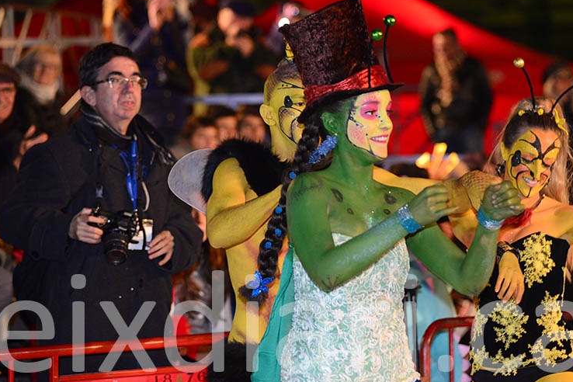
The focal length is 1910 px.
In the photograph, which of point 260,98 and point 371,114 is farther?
point 260,98

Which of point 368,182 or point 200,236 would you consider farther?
point 200,236

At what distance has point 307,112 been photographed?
625 cm

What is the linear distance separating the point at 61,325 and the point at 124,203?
73 centimetres

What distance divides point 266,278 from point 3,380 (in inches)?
198

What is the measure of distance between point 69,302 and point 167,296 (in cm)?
69

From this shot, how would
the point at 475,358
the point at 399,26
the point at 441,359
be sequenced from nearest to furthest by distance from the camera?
1. the point at 475,358
2. the point at 441,359
3. the point at 399,26

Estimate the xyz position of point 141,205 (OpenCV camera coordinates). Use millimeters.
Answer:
(-690, 68, 9134)

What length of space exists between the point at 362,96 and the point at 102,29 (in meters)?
14.3

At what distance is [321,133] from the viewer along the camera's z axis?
21.0 ft

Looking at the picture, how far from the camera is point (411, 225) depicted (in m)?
5.55

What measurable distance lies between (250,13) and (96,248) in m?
8.20

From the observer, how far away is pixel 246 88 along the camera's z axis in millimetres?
16424

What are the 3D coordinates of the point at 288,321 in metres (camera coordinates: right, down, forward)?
(0.01, 0.44, 6.41)

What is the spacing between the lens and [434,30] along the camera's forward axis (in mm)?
20867

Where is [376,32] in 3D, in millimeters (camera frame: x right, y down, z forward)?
(293, -520, 6261)

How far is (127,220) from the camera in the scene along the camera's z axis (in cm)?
857

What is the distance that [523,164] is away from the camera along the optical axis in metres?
8.14

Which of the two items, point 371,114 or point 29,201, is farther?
point 29,201

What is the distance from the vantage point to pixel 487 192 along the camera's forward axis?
5.68 m

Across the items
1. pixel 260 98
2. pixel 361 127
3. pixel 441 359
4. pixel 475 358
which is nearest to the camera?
pixel 361 127

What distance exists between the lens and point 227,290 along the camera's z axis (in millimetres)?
11601

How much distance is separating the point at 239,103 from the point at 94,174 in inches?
284
